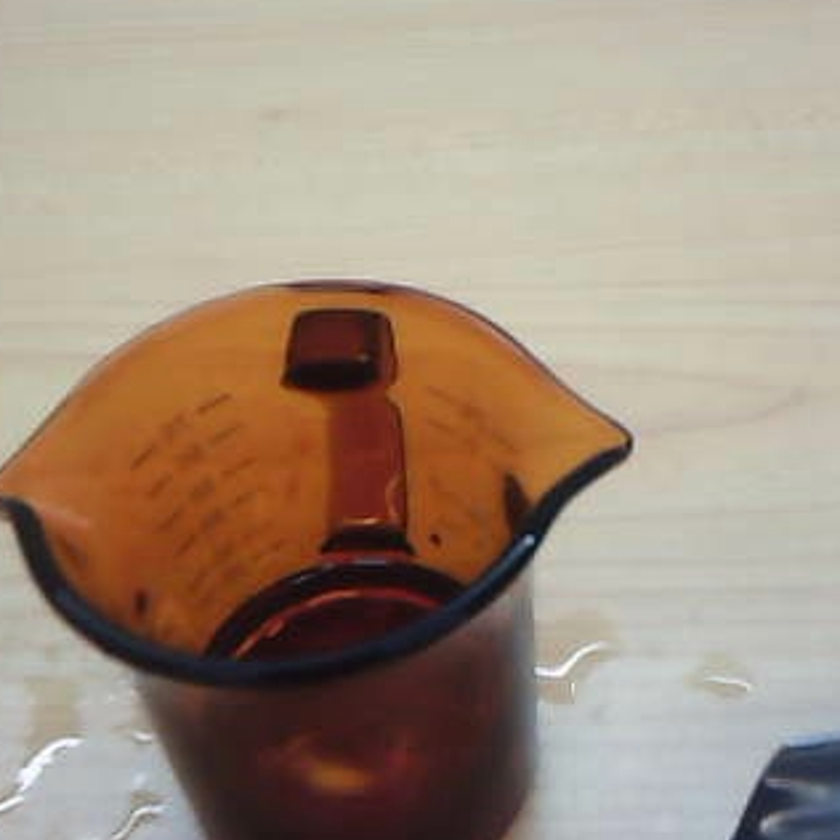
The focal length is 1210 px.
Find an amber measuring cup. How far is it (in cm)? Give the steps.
Location: (293, 498)
Edges: (198, 306), (522, 796)
Apparent size = sqrt((522 - 198)**2 + (796 - 306)**2) = 587 px
Physical size ~ 7.8 cm
Depth = focal length * physical size / apparent size = 1210 * 7.8 / 587 = 16.1 cm
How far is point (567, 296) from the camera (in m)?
0.241
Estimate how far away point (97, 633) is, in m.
0.117
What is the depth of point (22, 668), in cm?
19.1
